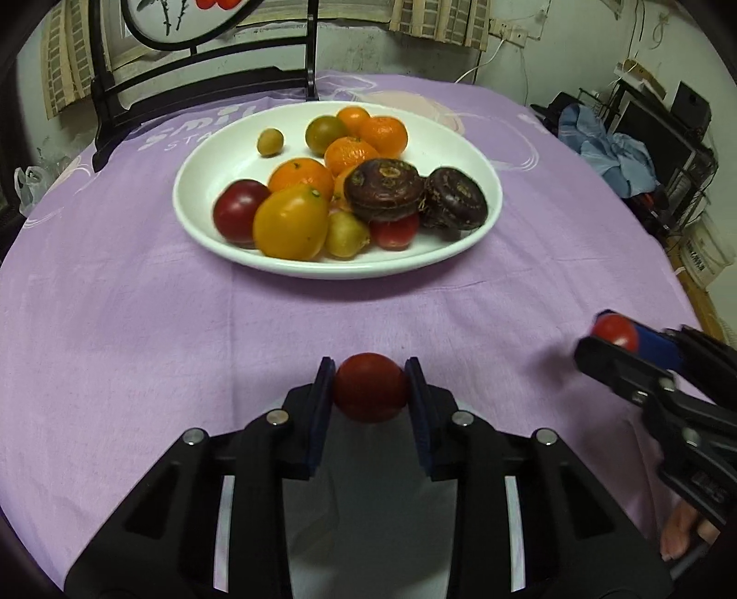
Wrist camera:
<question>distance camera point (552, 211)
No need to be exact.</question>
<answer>233 millimeters</answer>
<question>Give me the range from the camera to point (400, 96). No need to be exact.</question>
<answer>342 millimeters</answer>
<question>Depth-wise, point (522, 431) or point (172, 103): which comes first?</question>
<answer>Point (522, 431)</answer>
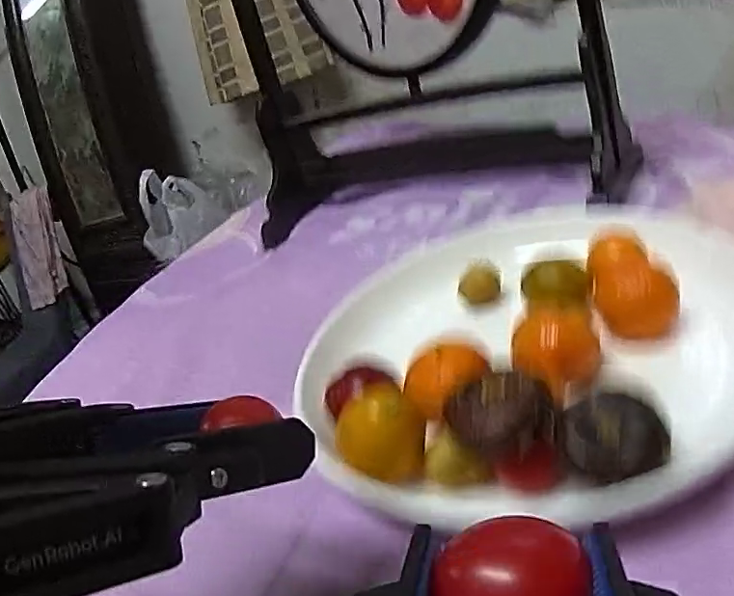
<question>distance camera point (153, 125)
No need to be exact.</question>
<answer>1583 millimeters</answer>
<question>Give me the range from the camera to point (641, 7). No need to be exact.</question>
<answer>876 millimeters</answer>
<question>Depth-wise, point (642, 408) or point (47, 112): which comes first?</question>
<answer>Point (642, 408)</answer>
